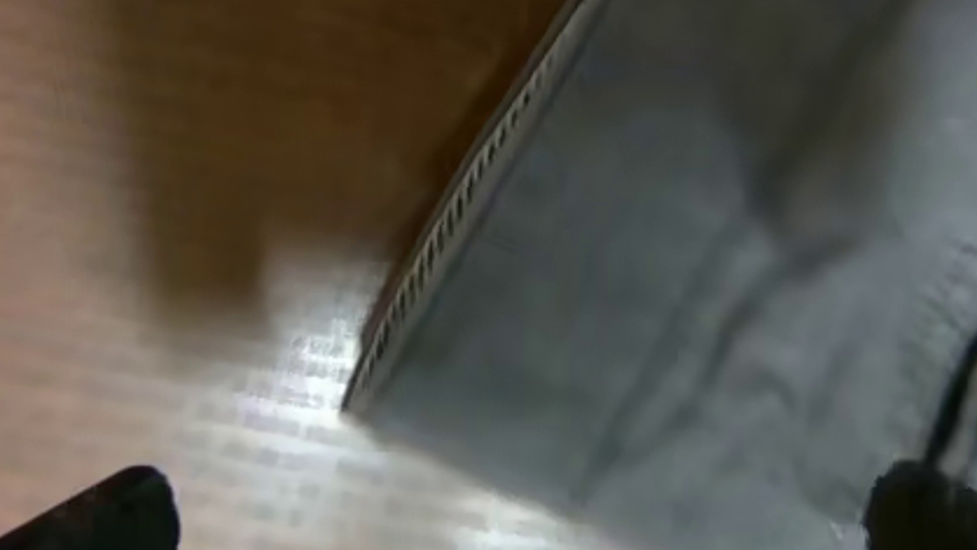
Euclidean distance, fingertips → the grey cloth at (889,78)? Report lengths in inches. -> roughly 3.8 inches
